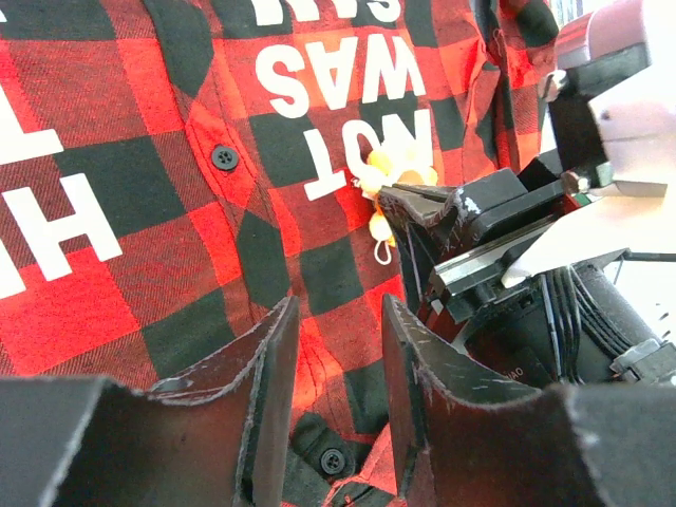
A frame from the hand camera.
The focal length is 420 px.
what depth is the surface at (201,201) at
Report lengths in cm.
approx. 18.4 cm

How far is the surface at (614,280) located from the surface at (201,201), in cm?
approx. 53.1 cm

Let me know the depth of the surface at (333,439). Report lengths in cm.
approx. 21.7 cm

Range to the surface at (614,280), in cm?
approx. 52.0 cm

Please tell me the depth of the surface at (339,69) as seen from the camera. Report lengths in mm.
approx. 233 mm

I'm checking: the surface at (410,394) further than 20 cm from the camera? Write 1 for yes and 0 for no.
0

